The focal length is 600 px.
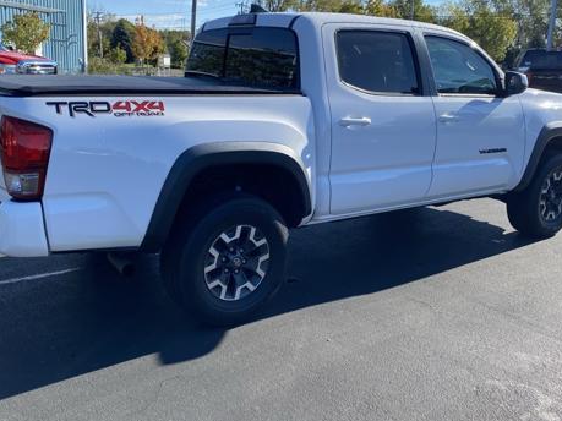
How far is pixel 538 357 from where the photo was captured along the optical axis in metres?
3.68

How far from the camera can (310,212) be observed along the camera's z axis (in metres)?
4.07

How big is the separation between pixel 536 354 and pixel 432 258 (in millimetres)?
1720

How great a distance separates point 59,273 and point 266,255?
182 centimetres

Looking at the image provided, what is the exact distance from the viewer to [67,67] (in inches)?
1385

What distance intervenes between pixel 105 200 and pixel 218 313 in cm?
108

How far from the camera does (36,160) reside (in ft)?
9.68

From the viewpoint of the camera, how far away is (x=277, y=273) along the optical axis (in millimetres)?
3987

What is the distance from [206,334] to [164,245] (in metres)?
0.64

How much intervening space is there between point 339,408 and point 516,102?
3.60 metres

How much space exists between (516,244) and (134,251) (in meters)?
3.96

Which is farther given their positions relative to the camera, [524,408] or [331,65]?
[331,65]

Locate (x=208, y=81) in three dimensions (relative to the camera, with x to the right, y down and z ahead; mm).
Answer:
(-587, -1048, 4780)

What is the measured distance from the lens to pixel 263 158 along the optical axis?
3.67 m

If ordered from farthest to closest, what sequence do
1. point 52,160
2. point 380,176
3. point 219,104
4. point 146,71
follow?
point 146,71 → point 380,176 → point 219,104 → point 52,160

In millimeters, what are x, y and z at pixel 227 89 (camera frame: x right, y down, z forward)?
(-332, -741, 3626)

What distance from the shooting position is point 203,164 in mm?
3428

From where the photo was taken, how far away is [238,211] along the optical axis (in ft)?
12.2

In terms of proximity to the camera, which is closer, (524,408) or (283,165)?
(524,408)

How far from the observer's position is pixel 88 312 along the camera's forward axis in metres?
4.03

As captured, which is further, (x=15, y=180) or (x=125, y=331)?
(x=125, y=331)

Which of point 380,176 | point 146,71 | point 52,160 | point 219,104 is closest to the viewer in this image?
point 52,160

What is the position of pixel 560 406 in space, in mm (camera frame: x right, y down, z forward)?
(1442, 1016, 3183)
